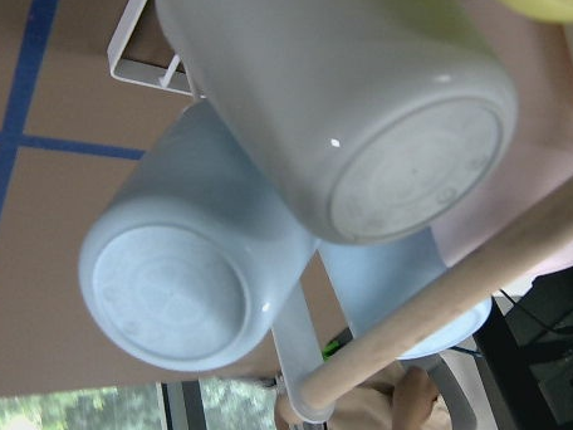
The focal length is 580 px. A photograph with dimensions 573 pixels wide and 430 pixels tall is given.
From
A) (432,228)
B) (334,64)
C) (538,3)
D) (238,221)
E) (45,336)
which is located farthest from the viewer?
(45,336)

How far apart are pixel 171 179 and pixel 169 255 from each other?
2.1 centimetres

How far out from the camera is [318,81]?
0.367 feet

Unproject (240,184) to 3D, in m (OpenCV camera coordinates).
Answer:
(-0.012, -0.008, 0.159)

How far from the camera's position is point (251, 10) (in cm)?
12.1

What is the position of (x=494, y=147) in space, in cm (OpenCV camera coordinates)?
(4.8, -1.5, 13.1)

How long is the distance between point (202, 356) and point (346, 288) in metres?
0.082

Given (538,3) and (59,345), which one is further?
(59,345)

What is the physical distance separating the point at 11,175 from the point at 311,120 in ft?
0.895

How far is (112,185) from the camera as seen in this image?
365mm

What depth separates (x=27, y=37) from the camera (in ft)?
0.856

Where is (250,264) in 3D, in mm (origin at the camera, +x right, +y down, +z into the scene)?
(-9, 13, 155)

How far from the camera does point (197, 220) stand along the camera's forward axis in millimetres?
151

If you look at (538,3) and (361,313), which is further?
(361,313)

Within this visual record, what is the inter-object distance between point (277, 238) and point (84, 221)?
0.862 ft

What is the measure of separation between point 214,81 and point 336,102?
0.129ft

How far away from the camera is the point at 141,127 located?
0.327 meters

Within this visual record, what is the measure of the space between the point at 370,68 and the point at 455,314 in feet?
0.297

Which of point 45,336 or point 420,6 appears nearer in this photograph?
point 420,6

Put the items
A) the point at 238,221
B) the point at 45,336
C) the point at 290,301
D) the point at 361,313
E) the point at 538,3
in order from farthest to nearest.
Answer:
1. the point at 45,336
2. the point at 290,301
3. the point at 361,313
4. the point at 238,221
5. the point at 538,3

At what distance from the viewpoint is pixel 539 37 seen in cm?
18.1

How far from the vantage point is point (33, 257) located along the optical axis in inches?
16.14

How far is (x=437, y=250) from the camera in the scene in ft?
0.675
